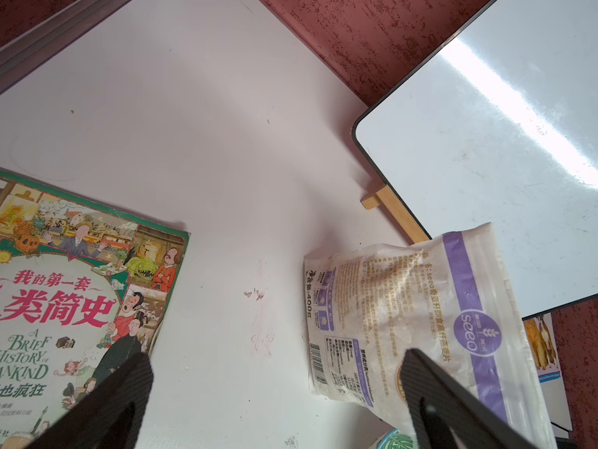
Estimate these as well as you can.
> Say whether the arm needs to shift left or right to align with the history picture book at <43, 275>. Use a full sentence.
In the photo, the history picture book at <43, 275> is found to the left of the gripper.
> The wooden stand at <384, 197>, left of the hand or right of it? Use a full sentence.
With the gripper as reference, the wooden stand at <384, 197> sits to the right.
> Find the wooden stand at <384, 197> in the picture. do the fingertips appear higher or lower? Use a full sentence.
In the picture, the fingertips appear lower than the wooden stand at <384, 197>.
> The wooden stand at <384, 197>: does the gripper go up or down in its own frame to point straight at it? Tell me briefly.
It's down.
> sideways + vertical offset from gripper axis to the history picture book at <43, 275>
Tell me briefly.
Go 19.6 centimeters left and 5.3 centimeters down.
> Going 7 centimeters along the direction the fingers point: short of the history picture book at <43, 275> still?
yes
